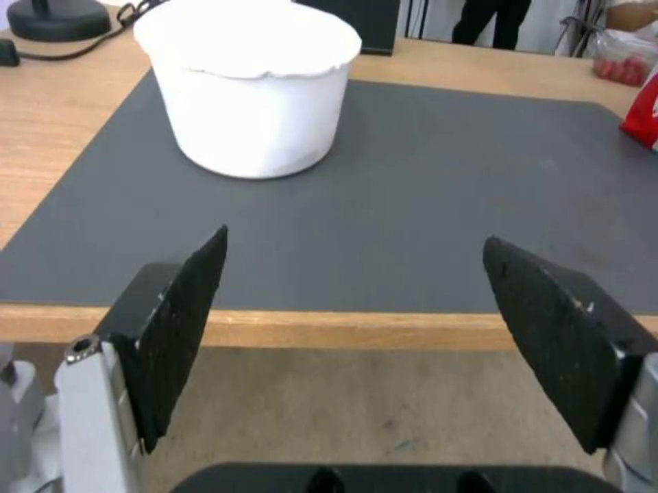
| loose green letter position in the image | No loose green letter visible |
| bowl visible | Yep |
